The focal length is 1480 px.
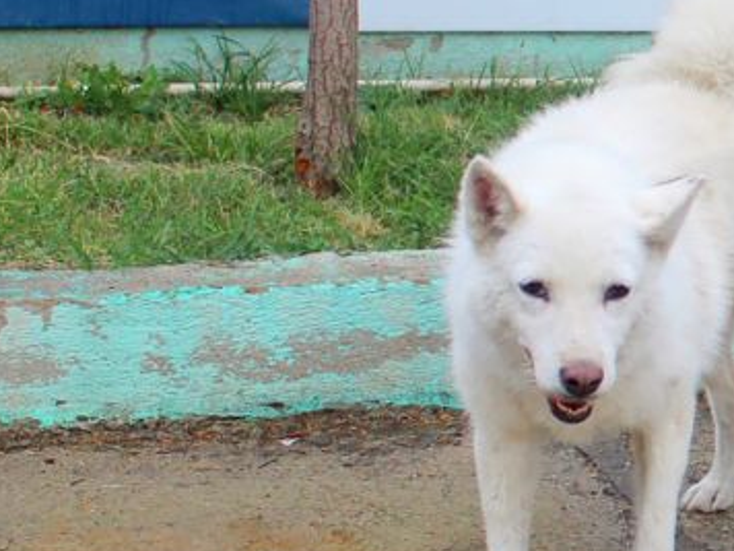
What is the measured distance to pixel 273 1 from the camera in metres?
7.08

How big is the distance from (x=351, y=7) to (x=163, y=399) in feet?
5.79

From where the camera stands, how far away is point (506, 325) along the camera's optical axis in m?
3.00

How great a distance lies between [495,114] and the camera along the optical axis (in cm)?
647

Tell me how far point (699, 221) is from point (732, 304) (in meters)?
0.34

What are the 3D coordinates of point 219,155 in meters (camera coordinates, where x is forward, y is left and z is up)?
(5.89, 0.59, 0.47)

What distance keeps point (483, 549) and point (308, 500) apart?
0.55 metres

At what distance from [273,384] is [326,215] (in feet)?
2.90

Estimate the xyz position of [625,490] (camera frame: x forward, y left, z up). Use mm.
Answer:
(4236, -745, -617)

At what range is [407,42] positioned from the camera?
725 cm

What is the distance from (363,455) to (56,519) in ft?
3.16

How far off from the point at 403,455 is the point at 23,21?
3.46m

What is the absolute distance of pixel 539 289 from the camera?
115 inches

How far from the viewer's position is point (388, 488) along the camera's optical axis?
4.22 m

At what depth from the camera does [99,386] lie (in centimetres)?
454

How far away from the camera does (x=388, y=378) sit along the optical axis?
15.5 ft

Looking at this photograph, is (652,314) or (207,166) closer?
(652,314)

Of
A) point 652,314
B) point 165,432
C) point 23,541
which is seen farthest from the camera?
point 165,432

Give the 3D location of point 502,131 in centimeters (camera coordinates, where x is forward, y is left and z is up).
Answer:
(616, -56, 60)

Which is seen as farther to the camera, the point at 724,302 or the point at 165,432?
the point at 165,432

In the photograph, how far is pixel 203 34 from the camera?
23.2 feet

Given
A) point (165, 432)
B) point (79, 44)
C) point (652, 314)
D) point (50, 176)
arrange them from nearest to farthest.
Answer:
point (652, 314) → point (165, 432) → point (50, 176) → point (79, 44)

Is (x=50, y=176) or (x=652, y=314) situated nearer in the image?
(x=652, y=314)
